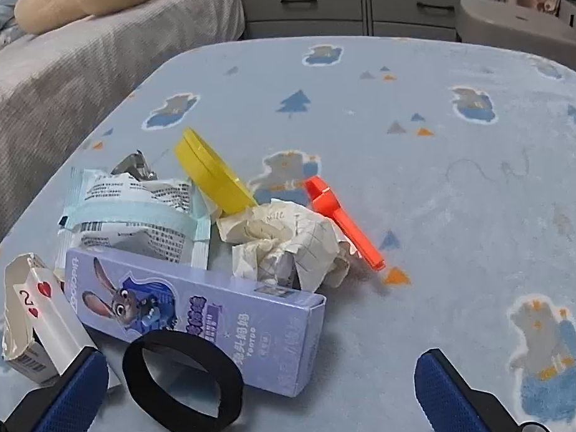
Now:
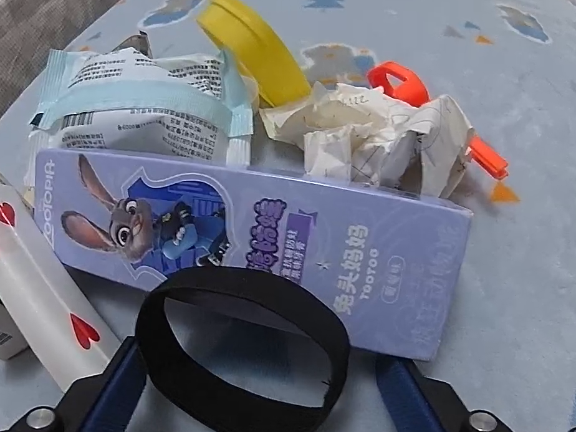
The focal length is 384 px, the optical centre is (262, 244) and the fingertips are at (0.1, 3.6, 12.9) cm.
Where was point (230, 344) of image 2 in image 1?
[183, 378]
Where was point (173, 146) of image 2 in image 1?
[154, 248]
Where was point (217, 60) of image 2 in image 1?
[187, 183]
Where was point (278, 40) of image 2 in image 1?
[224, 174]
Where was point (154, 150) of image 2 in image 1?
[142, 251]
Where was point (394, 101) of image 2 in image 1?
[306, 214]
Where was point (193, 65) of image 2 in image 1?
[170, 187]
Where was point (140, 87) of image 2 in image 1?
[132, 207]
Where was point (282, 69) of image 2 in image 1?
[229, 193]
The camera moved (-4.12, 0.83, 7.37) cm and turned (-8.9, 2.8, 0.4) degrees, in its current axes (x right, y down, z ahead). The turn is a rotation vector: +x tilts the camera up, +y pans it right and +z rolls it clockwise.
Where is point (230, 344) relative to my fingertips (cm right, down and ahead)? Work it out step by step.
In image 1: (183, 378)
Lens distortion: too large to triangulate
Depth ≈ 12.9 cm
Right of the camera = (x - centre x) × depth / focal length = (230 - 262) × 12.9 / 384 = -1.1 cm
Down from the camera = (y - centre y) × depth / focal length = (344 - 244) × 12.9 / 384 = 3.4 cm
Offset = (right, down, depth) - fingertips = (-1.1, 3.4, 12.9) - (0.1, 3.6, 12.9) = (-1.2, -0.2, 0.0) cm
If I closed now, would that point be between the fingertips? yes
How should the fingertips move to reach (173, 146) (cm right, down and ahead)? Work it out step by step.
In image 1: (154, 248)
Lens distortion: too large to triangulate
Depth ≈ 15.3 cm
Right of the camera ≈ -3.7 cm
Down from the camera ≈ -4.1 cm
Offset = (right, down, depth) - fingertips = (-3.7, -4.1, 15.3) - (0.1, 3.6, 12.9) = (-3.8, -7.7, 2.4) cm
If I closed now, would that point be between the fingertips? no
